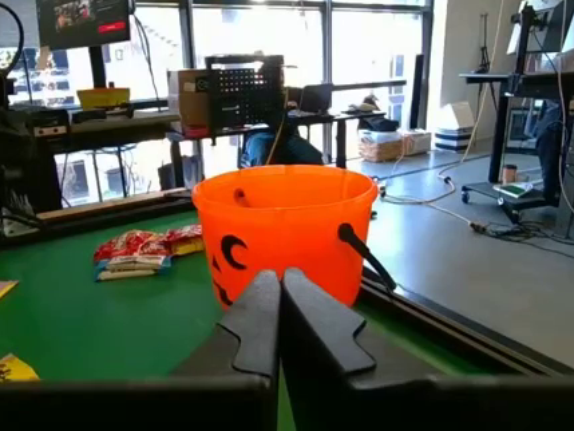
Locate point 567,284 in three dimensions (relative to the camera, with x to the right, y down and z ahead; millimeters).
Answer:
(1414, 349, 2348)

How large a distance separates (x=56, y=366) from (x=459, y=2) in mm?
5787

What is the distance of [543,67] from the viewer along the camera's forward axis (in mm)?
3083

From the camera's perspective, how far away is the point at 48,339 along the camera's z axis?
1.333 ft

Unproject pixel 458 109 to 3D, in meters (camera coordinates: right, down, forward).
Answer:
(2.014, -1.265, 5.367)

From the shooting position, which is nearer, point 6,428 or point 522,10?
point 6,428

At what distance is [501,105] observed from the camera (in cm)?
355.0

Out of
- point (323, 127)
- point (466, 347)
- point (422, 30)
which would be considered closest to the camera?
point (466, 347)

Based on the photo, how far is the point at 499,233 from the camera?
118.07 inches

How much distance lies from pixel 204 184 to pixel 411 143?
5.21 meters

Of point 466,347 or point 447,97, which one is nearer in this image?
point 466,347

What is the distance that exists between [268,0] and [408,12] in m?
1.88

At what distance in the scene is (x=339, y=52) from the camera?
4658 mm

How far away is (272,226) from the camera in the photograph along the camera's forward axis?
0.35 metres

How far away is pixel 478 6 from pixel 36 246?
5870 millimetres

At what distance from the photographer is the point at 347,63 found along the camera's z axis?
187.01 inches

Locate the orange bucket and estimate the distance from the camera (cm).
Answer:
(288, 229), 35.6 cm

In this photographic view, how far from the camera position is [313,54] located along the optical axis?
14.633 ft
